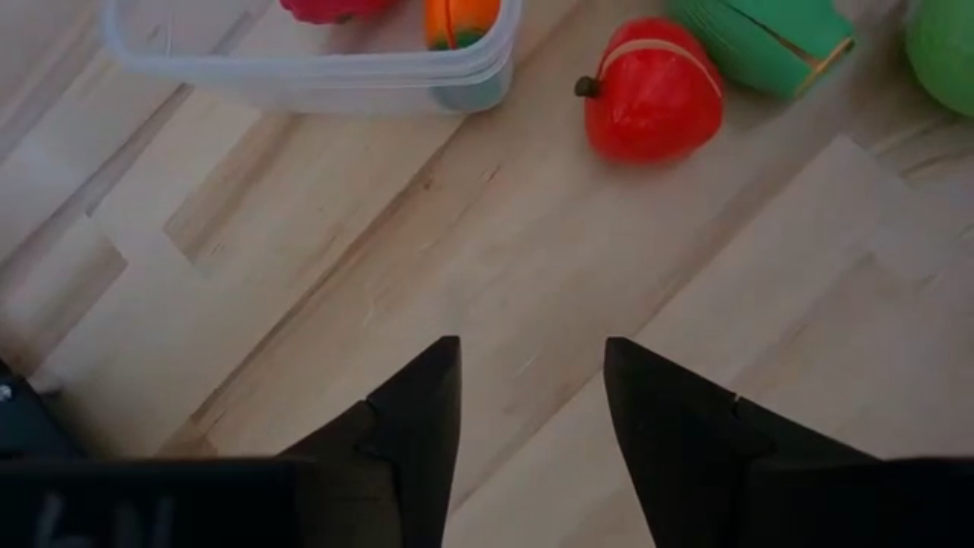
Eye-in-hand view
**Which object has less sideways clearance from the picture's right border, the orange toy @ (461, 31) or the red toy @ (655, 93)?
Options: the red toy | the orange toy**
the red toy

**If the robot pushed the red toy @ (655, 93) sideways toward the orange toy @ (461, 31), would it push to the right or left, as seen by the camera?
Options: right | left**
left

